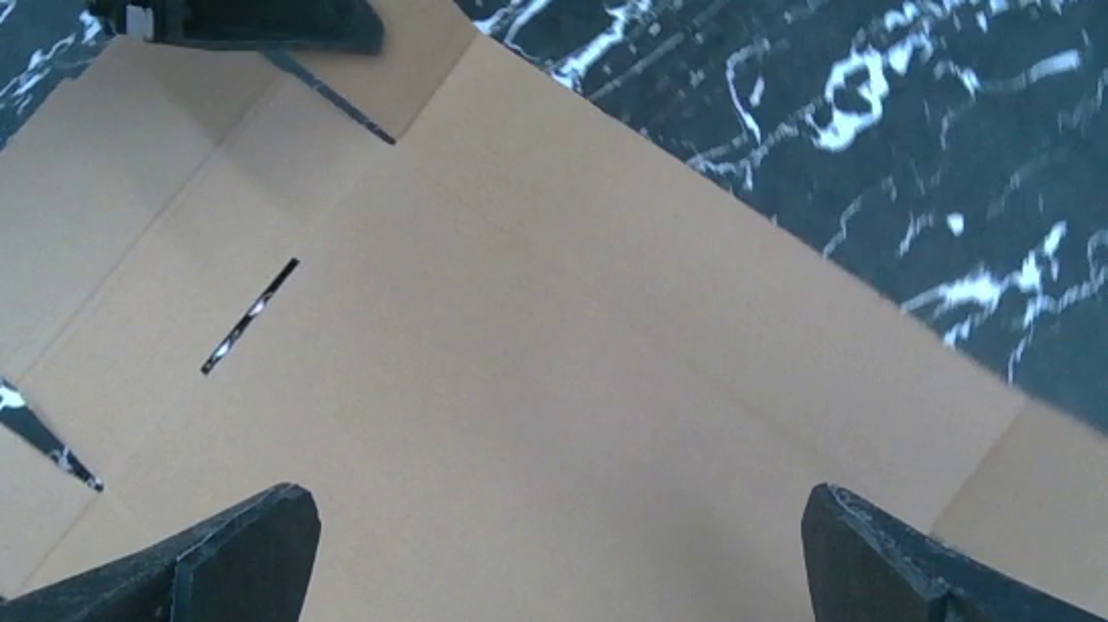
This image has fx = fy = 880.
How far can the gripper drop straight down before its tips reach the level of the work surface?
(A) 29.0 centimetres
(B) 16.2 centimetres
(B)
